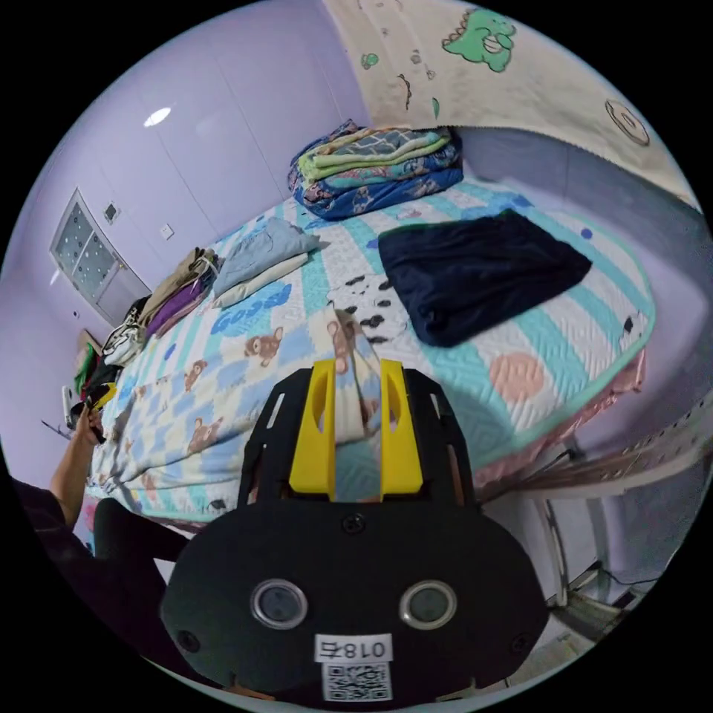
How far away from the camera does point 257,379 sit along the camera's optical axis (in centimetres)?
33.5

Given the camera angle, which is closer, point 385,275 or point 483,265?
point 483,265

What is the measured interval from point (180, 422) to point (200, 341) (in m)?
0.250

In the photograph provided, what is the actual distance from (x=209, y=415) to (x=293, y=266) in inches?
16.68

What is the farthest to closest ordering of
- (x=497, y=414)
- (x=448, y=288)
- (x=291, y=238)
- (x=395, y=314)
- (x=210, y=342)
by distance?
(x=291, y=238) > (x=210, y=342) > (x=395, y=314) > (x=448, y=288) > (x=497, y=414)

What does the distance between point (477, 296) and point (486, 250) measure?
0.142 meters

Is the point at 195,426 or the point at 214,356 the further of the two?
the point at 214,356

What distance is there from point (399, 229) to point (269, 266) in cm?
36.4

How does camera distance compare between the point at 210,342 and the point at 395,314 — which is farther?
the point at 210,342

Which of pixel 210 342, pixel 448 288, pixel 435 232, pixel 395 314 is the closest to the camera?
pixel 448 288

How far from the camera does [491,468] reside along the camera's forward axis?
0.201 meters

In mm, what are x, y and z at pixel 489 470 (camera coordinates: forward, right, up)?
(201, 156, -127)

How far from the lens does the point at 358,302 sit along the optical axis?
38.6cm

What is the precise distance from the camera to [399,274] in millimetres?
365

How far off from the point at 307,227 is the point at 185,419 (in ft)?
2.436

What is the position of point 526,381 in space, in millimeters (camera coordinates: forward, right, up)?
(207, 206, -22)

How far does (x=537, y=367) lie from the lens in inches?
8.25

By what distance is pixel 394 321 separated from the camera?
1.053 feet

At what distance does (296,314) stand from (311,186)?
50.5cm

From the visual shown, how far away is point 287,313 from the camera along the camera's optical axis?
1.399ft

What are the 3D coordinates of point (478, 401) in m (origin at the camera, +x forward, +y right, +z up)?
(0.215, 0.138, -0.044)

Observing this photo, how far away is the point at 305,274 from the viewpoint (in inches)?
19.52

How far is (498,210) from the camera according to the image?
40.8 centimetres
